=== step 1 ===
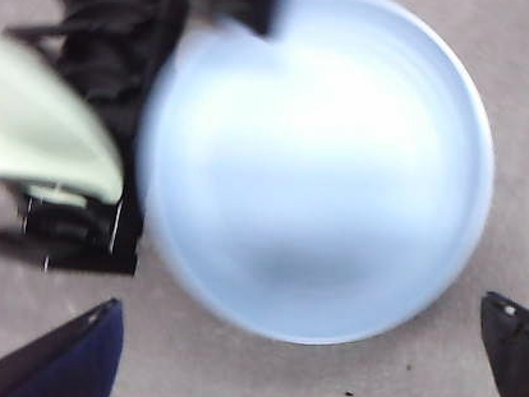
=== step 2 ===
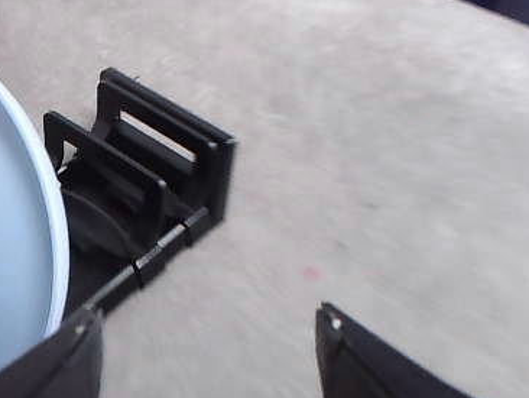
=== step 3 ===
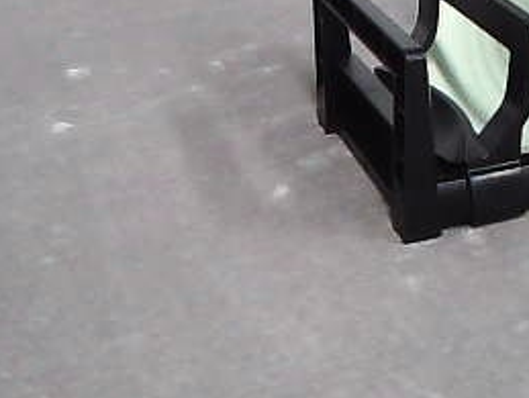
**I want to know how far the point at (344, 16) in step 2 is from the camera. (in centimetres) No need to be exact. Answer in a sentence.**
The point at (344, 16) in step 2 has a depth from the camera of 73 cm.

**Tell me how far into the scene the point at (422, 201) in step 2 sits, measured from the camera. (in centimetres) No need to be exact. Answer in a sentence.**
The range from the camera to the point at (422, 201) in step 2 is 53 cm.

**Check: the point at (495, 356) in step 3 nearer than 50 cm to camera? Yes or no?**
Yes

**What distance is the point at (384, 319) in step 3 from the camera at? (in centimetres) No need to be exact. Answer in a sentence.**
Measured from the camera, the point at (384, 319) in step 3 is 32 cm away.

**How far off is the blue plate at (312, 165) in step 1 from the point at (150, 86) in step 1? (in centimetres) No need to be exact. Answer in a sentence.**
The real-world distance between the point at (150, 86) in step 1 and the blue plate at (312, 165) in step 1 is approximately 15 cm.

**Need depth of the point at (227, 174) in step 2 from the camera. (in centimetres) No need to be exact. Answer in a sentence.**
The distance between the camera and the point at (227, 174) in step 2 comes out to 45 cm.

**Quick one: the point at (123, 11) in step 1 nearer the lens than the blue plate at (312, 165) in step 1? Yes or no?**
No

